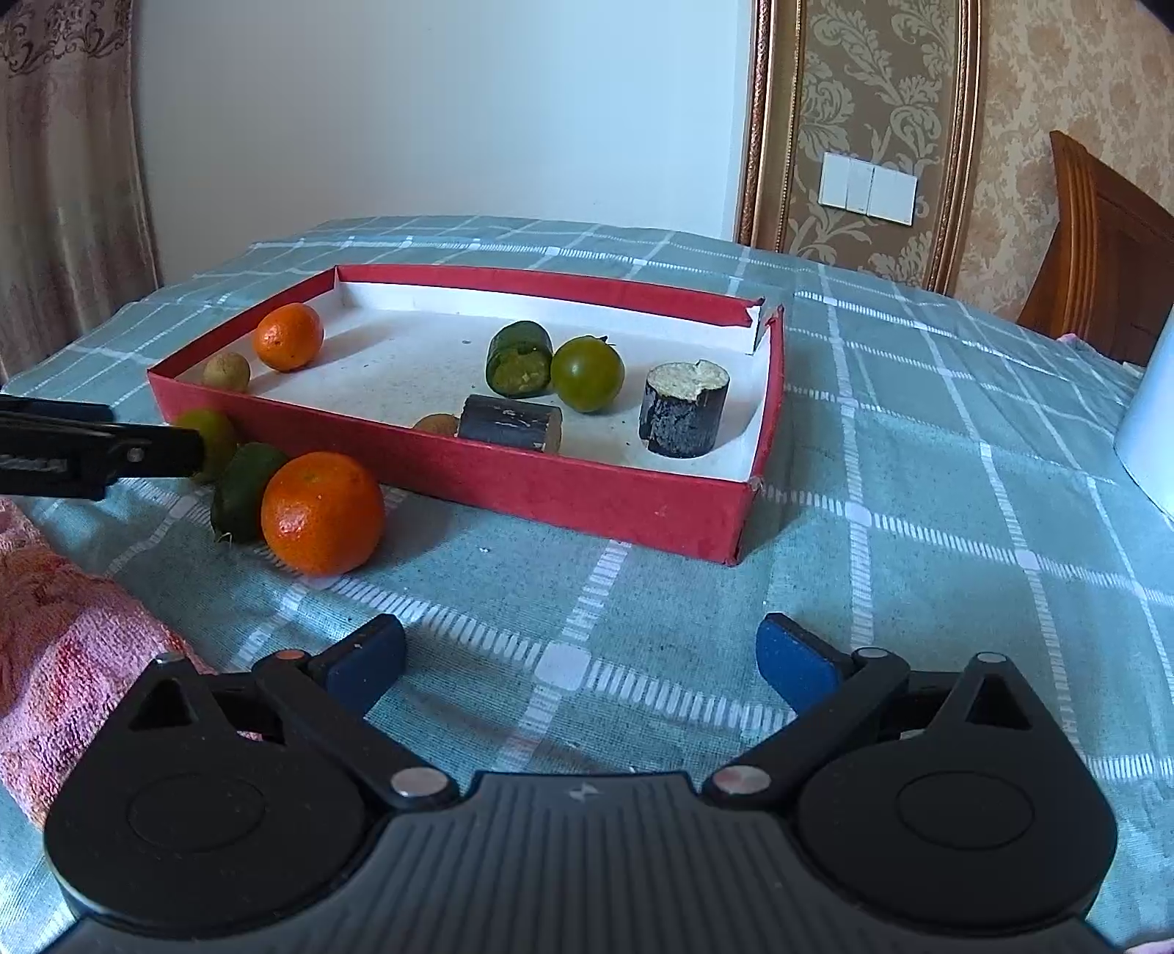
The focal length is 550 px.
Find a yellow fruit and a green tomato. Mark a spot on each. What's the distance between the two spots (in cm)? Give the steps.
Yellow fruit: at (226, 372), depth ~ 25.1 cm
Green tomato: at (585, 369), depth ~ 24.3 cm
Gap in the image plane ~ 19.7 cm
Depth gap = 25.1 - 24.3 = 0.8 cm
Straight-line distance = sqrt(gap in the image plane**2 + depth gap**2) = sqrt(19.7**2 + 0.8**2) = 19.7 cm
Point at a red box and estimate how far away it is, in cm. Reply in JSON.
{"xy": [385, 316], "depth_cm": 35.8}
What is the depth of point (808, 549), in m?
0.19
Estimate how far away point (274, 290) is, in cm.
43.7
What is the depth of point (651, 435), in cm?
23.1
